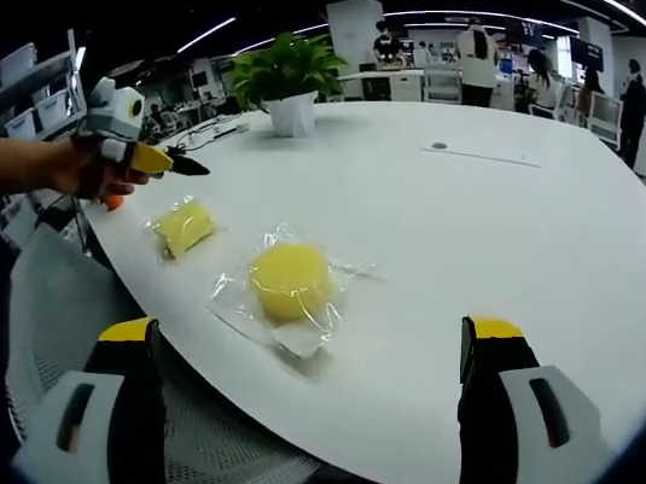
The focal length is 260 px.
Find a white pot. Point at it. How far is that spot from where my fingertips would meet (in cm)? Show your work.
Where the fingertips would meet: at (331, 314), depth ~ 12.8 cm
White pot: at (292, 117), depth ~ 74.1 cm
Forward = object depth - fingertip depth = 74.1 - 12.8 = 61.3 cm
Right of the fingertips ~ -6.6 cm
Down from the fingertips ~ -33.8 cm
Straight-line distance = sqrt(forward**2 + right**2 + down**2) = sqrt(61.3**2 + (-6.6)**2 + (-33.8)**2) = 70.3 cm
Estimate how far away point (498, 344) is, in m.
0.062
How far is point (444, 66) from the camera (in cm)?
271.5
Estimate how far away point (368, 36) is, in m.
4.288
